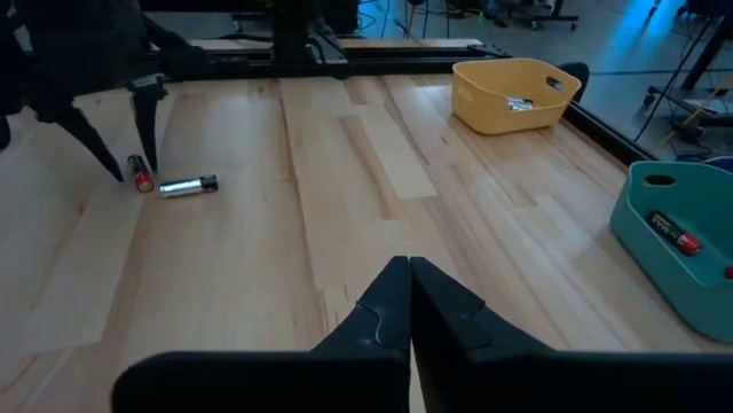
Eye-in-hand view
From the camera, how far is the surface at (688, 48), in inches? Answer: It's roughly 130.1 in from the lens.
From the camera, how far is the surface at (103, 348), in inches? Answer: It's roughly 9.0 in from the lens.
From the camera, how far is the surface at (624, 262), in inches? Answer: It's roughly 12.6 in from the lens.
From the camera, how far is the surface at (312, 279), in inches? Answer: It's roughly 11.1 in from the lens.
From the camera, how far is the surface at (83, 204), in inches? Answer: It's roughly 12.8 in from the lens.
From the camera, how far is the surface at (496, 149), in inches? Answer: It's roughly 17.7 in from the lens.
